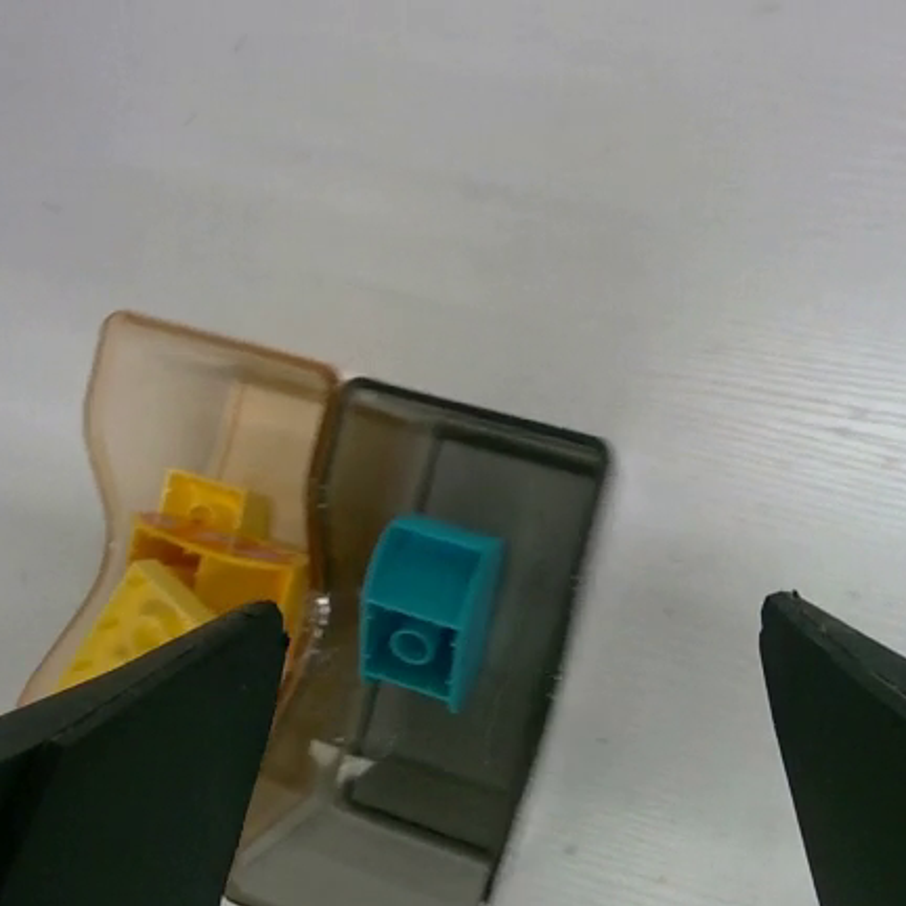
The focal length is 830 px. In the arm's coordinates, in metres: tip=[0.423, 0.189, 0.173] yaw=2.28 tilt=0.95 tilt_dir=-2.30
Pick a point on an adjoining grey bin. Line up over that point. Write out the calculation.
Adjoining grey bin: pixel (389, 791)
Where the gripper would land: (612, 592)
Offset right in the image ≈ -0.084 m
Offset up in the image ≈ -0.073 m
Image right, in the arm's axes = (cos(yaw), sin(yaw)) = (cos(2.28), sin(2.28)) = (-0.651, 0.759)
Image up, in the arm's axes = (-sin(yaw), cos(yaw)) = (-0.759, -0.651)
Move = offset right × image right + offset up × image up = -0.084 × (-0.651, 0.759) + (-0.073) × (-0.759, -0.651) = (0.110, -0.016) m
New position = tip + move = (0.423, 0.189) + (0.110, -0.016) = (0.533, 0.173) m
Distance to move = √(0.110² + (-0.016)²) = 0.111 m
Already lined up (within 0.02 m)? 0.111 ≥ 0.02, so no
